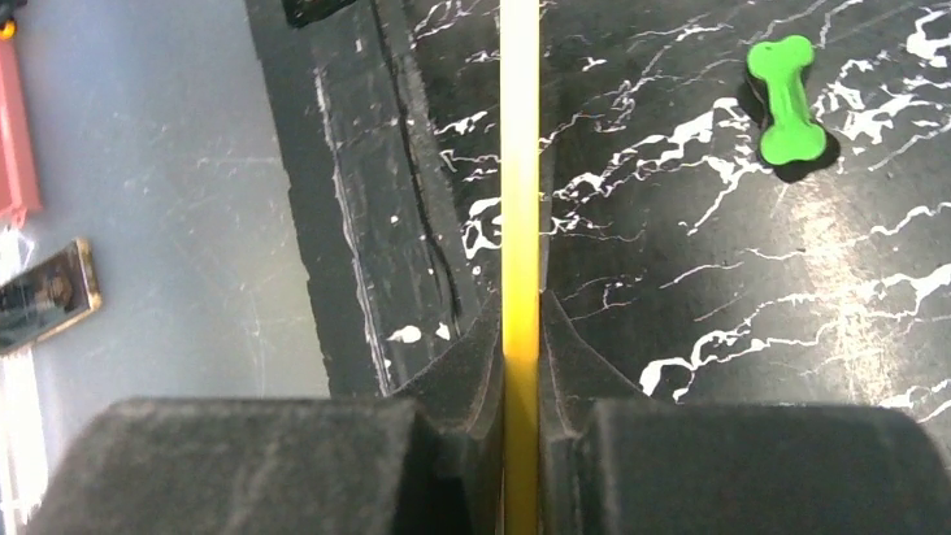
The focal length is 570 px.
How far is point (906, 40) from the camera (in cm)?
32.5
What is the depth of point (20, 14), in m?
0.63
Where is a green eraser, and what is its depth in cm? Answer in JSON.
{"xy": [794, 138], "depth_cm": 32.4}
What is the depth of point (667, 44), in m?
0.38
